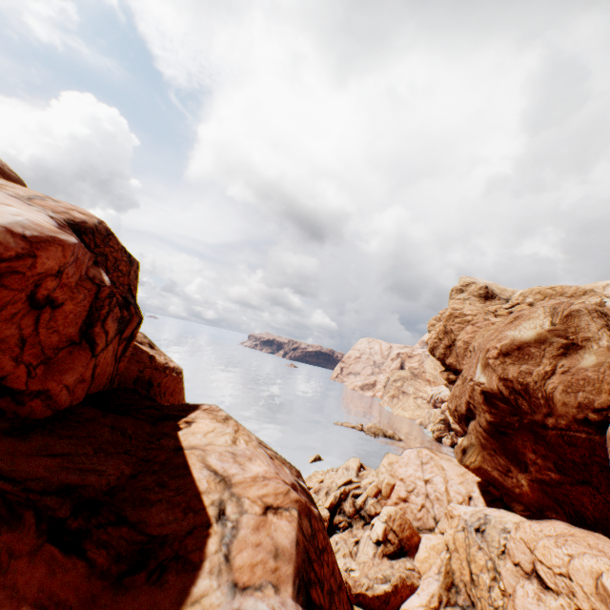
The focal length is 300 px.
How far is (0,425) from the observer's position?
26.0ft

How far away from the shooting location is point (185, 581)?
6.64 metres

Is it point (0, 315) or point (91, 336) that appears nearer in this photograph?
point (0, 315)

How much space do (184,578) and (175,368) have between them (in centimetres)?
1808

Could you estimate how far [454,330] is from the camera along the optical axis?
198 feet

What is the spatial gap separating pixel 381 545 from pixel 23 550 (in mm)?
29737

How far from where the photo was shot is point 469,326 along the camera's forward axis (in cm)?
5872

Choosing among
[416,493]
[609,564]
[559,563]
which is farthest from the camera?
[416,493]

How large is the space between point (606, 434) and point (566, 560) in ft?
23.3

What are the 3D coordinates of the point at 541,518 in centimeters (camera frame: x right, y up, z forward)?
(1637, -1472, 2108)

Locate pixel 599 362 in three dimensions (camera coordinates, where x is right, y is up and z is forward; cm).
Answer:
(1616, -316, 1670)

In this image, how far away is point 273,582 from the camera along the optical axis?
7324mm

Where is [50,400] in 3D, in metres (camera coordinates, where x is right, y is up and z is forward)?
(-7.90, -2.97, 9.45)

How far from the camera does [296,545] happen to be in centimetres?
847

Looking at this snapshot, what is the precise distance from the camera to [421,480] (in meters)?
32.3

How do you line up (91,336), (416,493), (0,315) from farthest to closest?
(416,493), (91,336), (0,315)

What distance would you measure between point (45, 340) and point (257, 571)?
9213 mm

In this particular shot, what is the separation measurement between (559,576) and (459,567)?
975 centimetres

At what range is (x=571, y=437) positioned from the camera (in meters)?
17.9

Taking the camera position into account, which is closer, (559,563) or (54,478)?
(54,478)

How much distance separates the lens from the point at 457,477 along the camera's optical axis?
29922 mm

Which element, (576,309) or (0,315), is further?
(576,309)

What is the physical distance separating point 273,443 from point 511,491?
40916 mm
